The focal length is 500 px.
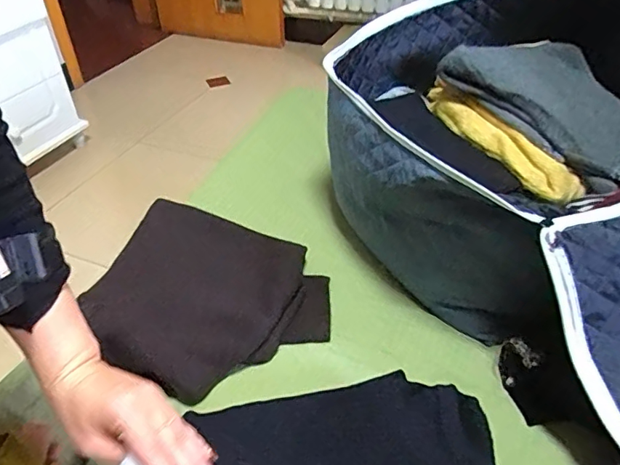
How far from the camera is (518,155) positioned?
0.783 metres

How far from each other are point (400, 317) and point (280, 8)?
7.543ft

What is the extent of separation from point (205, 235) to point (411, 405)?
0.383 m

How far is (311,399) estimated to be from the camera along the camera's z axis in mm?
505

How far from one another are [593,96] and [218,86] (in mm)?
1812

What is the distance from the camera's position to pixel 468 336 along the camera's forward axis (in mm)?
670

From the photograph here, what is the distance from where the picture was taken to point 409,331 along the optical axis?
65.8 centimetres

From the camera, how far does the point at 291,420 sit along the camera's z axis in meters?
0.491

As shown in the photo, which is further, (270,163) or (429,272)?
(270,163)

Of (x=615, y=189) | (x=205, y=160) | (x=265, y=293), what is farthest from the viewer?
(x=205, y=160)

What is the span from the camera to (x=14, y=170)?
0.382 m

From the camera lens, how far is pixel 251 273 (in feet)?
2.282

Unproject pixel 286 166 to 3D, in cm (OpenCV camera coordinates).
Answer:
(-4.4, -12.4, 93.5)

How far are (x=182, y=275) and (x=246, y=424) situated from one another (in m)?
0.252

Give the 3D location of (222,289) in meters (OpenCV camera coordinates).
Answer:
(-0.117, 0.076, 0.668)

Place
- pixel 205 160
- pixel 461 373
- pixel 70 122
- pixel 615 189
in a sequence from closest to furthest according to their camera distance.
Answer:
1. pixel 461 373
2. pixel 615 189
3. pixel 70 122
4. pixel 205 160

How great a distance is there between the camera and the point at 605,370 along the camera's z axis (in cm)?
48.5

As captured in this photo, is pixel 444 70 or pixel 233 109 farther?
pixel 233 109

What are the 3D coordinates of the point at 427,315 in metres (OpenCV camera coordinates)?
(0.159, 0.114, 0.690)

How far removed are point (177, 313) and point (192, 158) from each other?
1.551 metres

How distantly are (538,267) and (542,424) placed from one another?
0.171 m

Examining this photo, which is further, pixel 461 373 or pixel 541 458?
pixel 461 373

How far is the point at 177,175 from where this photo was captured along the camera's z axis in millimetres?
2073
